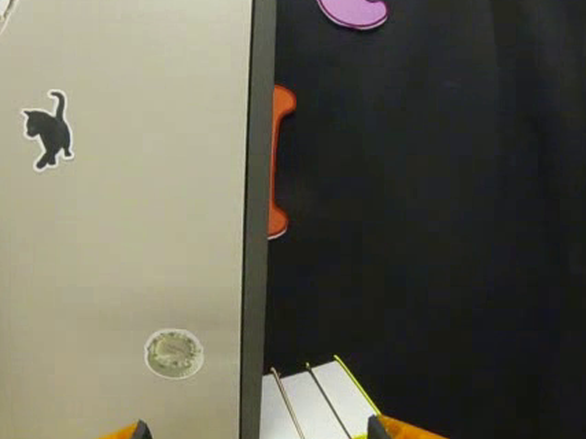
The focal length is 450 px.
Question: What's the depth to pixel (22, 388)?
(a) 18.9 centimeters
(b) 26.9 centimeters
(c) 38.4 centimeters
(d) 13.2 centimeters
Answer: (b)

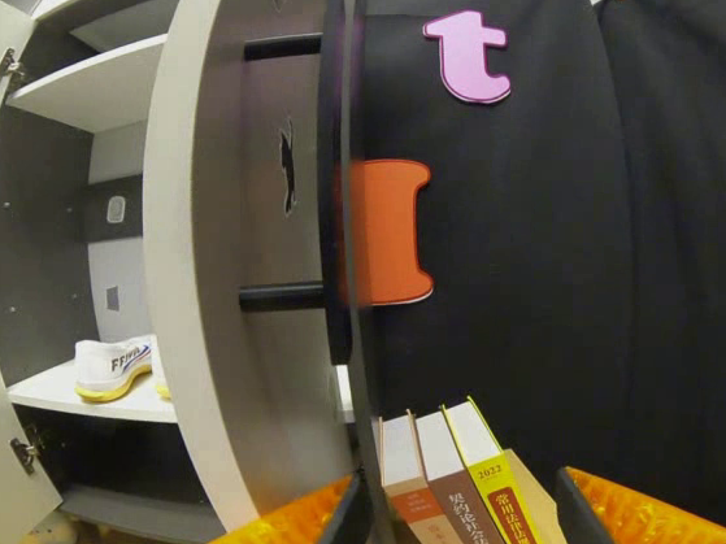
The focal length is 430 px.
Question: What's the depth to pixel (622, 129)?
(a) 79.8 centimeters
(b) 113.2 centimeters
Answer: (a)

